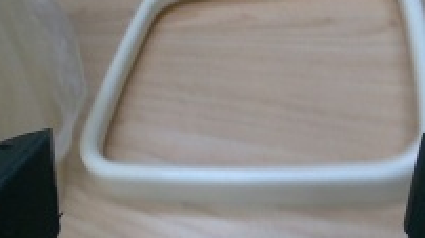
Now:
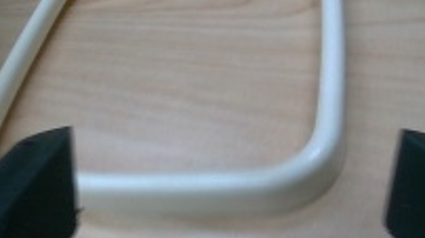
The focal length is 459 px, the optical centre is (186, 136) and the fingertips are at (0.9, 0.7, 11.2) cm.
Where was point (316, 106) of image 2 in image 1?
[416, 112]
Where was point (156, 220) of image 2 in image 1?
[270, 209]
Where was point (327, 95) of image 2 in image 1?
out of view
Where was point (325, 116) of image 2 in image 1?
out of view
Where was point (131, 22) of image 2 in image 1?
[217, 38]
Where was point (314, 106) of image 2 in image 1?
[413, 112]
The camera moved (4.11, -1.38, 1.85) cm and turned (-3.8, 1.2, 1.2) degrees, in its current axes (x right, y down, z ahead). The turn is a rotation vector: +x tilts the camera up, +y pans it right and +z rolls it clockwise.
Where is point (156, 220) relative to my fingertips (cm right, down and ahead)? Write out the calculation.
In image 1: (270, 209)
Lens distortion: small
With the camera's turn undone = (270, 209) rotated by (3.8, -1.2, -1.2) degrees = (261, 176)
Shift in x = 261 − 156 = 105 px
Pixels from centre = 261 − 186 = 75 px
Depth = (focal length × move right − pixels from centre × move ahead) / shift = (459 × 4.11 − 75 × 1.85) / 105 = (1886.49 − 138.75) / 105 = 1747.74 / 105 = 16.6 cm
Right of the camera = (x − centre x) × depth / focal length = (156 − 186) × 16.6 / 459 = -1.1 cm
Down from the camera = (y − centre y) × depth / focal length = (220 − 136) × 16.6 / 459 = 3.0 cm
Offset = (right, down, depth) − fingertips = (-1.1, 3.0, 16.6) − (0.9, 0.7, 11.2) = (-2.0, 2.3, 5.4) cm
If I closed now, would that point be between the fingertips? no
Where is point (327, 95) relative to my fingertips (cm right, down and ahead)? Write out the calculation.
In image 1: out of view, so can't triangulate
Estimated depth ≈ 17.3 cm
Right of the camera = (x − centre x) × depth / focal length = (327 − 186) × 17.3 / 459 = 5.3 cm
Down from the camera = (y − centre y) × depth / focal length = (95 − 136) × 17.3 / 459 = -1.5 cm
Offset = (right, down, depth) − fingertips = (5.3, -1.5, 17.3) − (0.9, 0.7, 11.2) = (4.4, -2.2, 6.1) cm
If I closed now, would that point be between the fingertips? no
